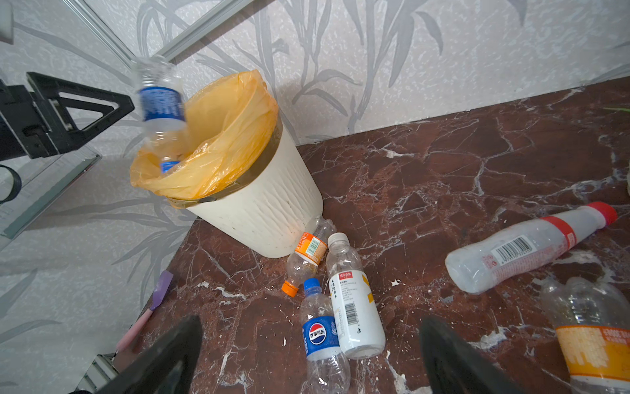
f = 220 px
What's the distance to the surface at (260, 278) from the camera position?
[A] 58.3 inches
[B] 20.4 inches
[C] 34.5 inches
B
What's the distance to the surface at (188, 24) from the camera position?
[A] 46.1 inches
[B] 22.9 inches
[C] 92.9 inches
B
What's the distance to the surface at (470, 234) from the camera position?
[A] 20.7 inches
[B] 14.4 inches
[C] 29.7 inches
B
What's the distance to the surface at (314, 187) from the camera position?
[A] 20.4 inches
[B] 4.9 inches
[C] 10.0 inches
A
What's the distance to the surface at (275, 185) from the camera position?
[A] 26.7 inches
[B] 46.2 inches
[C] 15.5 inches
C
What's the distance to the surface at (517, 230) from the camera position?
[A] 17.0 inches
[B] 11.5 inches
B
